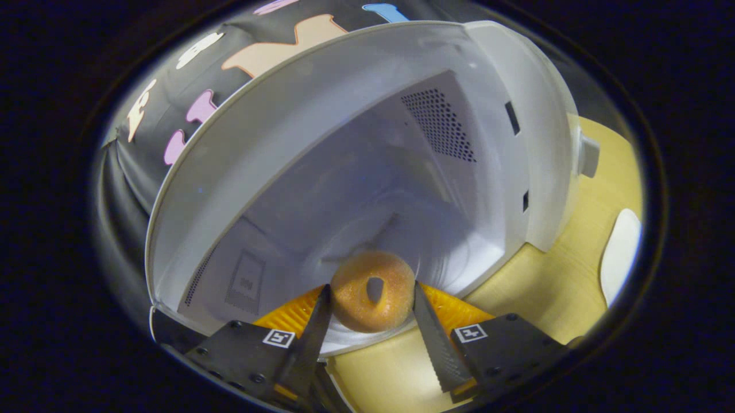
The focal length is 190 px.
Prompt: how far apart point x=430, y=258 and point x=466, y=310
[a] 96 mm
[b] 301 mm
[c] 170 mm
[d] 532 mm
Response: a

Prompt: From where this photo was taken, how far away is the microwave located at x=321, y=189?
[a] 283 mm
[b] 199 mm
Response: a

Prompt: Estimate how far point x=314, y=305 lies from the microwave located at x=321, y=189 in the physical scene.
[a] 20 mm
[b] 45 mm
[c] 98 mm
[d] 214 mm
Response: d

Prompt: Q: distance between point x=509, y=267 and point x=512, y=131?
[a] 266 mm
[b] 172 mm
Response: b

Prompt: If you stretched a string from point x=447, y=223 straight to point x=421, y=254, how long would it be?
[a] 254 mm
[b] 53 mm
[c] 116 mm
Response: b

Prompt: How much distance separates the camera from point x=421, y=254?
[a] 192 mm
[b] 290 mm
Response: a

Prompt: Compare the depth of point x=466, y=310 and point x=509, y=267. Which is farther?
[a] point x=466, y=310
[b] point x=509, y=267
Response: b

